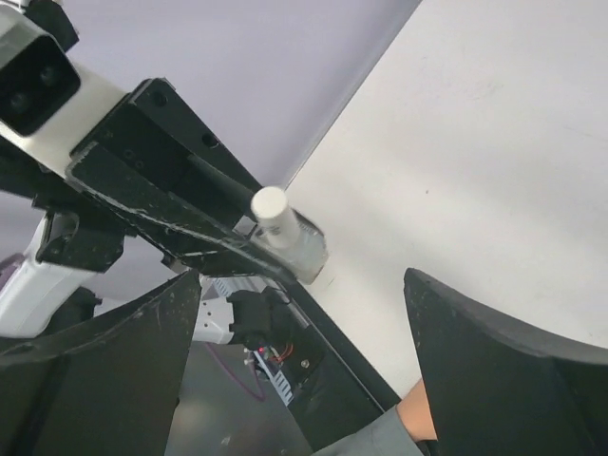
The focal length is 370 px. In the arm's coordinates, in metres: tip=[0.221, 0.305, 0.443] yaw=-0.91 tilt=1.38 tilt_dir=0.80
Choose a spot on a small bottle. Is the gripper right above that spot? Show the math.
Small bottle: at (286, 235)
Going straight down, the gripper lands at: (514, 367)
Gap right in the picture ≈ -0.013 m
Gap up in the picture ≈ 0.024 m
Picture right, in the arm's axes = (cos(yaw), sin(yaw)) = (cos(-0.91), sin(-0.91)) = (0.614, -0.790)
Picture up, in the arm's axes = (-sin(yaw), cos(yaw)) = (0.790, 0.614)
Move = gap right × picture right + gap up × picture up = -0.013 × (0.614, -0.790) + 0.024 × (0.790, 0.614) = (0.011, 0.025) m
Target = tip + move = (0.221, 0.305) + (0.011, 0.025) = (0.232, 0.330) m
Distance to move = √(0.011² + 0.025²) = 0.027 m
Lined up (within 0.02 m)? 0.027 ≥ 0.02, so no
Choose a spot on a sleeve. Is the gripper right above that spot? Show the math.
Sleeve: at (385, 437)
Going straight down, the gripper lands at: (514, 367)
Gap right in the picture ≈ -0.163 m
Gap up in the picture ≈ -0.080 m
Picture right, in the arm's axes = (cos(yaw), sin(yaw)) = (cos(-0.91), sin(-0.91)) = (0.614, -0.790)
Picture up, in the arm's axes = (-sin(yaw), cos(yaw)) = (0.790, 0.614)
Move = gap right × picture right + gap up × picture up = -0.163 × (0.614, -0.790) + (-0.080) × (0.790, 0.614) = (-0.163, 0.080) m
Target = tip + move = (0.221, 0.305) + (-0.163, 0.080) = (0.058, 0.385) m
Distance to move = √((-0.163)² + 0.080²) = 0.182 m
Lined up (within 0.02 m)? 0.182 ≥ 0.02, so no
